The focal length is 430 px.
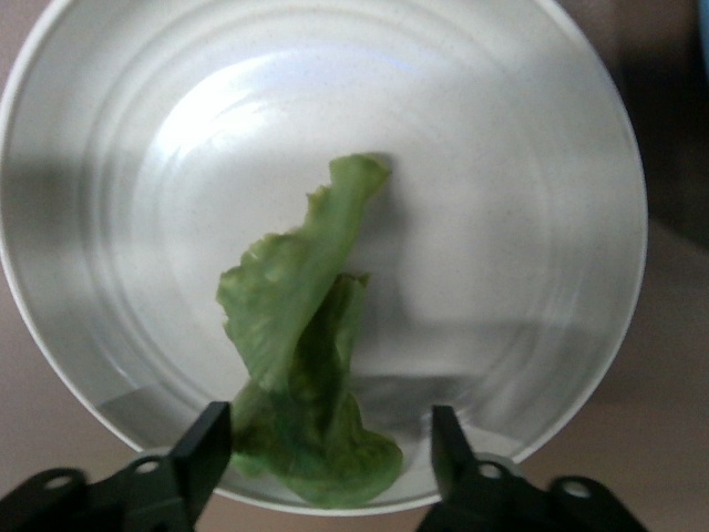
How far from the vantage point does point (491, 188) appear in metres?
0.136

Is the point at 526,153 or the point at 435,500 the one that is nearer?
the point at 526,153

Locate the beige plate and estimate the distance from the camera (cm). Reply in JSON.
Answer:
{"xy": [499, 166], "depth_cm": 13.3}

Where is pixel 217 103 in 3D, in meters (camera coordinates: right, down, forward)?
(-0.044, -0.053, 0.135)

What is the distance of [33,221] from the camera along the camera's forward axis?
0.138 metres

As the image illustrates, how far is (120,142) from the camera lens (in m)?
0.139

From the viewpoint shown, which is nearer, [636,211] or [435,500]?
[636,211]

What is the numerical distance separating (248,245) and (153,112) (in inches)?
2.04

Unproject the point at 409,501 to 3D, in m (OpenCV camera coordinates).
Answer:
(0.020, 0.090, 0.167)

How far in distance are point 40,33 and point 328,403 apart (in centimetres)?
12.6

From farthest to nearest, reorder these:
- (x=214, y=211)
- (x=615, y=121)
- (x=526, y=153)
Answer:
(x=214, y=211) → (x=526, y=153) → (x=615, y=121)

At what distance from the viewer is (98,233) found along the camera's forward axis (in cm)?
15.1

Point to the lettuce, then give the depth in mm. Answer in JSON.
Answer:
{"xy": [300, 367], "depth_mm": 125}

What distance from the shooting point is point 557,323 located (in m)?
0.145

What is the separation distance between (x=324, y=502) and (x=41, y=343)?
11.2 cm

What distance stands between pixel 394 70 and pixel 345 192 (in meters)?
0.038

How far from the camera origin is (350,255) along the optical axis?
15.0 cm

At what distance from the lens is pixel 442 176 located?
0.137 m

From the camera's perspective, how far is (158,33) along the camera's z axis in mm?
122
